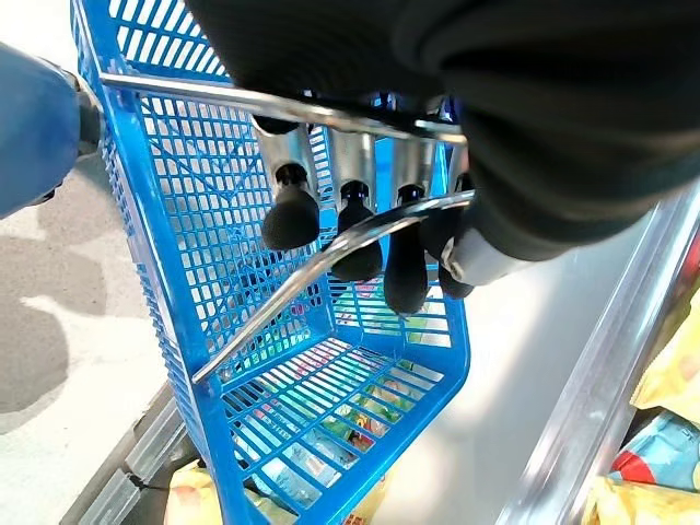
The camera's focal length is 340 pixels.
The actual distance between the point at (529,37) and the point at (137,307) is close to 73.9 centimetres.
The distance from the camera to the point at (137,307) is 63.9 centimetres.
Between the point at (330,289) and the point at (330,78), the greater distance from the camera belongs to the point at (330,289).
In this image, the point at (294,416) is behind the point at (393,57) by roughly 27.6 centimetres.
When the point at (529,37) and the point at (249,288) are compared by camera distance, the farther is the point at (249,288).
From the point at (294,416) to the point at (393,57) it is 33.3 centimetres.
The 3D distance between the point at (249,288) and the point at (330,78) comes to 33.5 centimetres.
